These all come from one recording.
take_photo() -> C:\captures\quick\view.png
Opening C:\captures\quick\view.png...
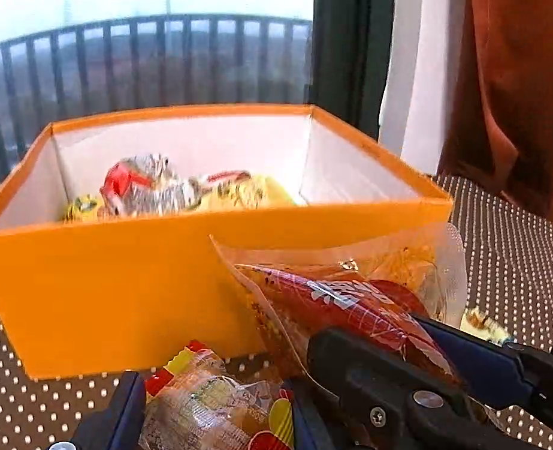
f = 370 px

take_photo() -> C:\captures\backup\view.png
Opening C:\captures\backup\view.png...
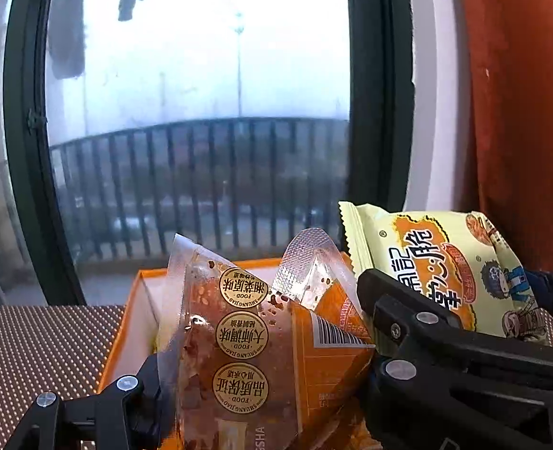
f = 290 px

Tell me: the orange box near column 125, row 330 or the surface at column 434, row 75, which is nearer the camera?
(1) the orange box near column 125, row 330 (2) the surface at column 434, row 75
1
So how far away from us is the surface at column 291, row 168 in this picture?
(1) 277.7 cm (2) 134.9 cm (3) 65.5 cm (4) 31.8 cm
3
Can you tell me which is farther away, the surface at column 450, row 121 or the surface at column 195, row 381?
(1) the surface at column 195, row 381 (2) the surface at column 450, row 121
2
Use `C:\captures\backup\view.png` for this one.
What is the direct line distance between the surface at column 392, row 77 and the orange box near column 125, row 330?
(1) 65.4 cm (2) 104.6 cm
1
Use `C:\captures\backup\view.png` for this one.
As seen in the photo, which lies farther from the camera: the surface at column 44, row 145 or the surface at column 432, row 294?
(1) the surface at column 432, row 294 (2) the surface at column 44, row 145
2
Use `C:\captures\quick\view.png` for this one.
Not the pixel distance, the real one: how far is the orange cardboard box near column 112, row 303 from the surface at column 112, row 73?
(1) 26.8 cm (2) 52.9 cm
2
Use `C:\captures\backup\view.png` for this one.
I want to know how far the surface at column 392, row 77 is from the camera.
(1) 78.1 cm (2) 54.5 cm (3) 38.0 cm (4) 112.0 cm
2
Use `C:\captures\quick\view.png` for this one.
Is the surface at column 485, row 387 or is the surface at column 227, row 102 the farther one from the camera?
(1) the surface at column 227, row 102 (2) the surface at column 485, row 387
1
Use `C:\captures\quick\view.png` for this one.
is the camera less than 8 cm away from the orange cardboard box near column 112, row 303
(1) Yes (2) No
2
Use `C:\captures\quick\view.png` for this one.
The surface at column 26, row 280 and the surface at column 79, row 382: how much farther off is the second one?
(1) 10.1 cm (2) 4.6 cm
2
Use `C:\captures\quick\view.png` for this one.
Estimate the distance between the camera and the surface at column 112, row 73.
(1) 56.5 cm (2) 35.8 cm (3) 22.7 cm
1
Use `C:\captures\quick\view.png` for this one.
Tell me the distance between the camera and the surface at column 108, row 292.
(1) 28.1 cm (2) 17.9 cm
2
